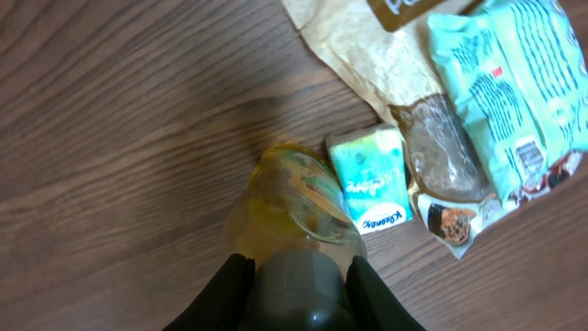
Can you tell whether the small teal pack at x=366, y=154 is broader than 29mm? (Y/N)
Y
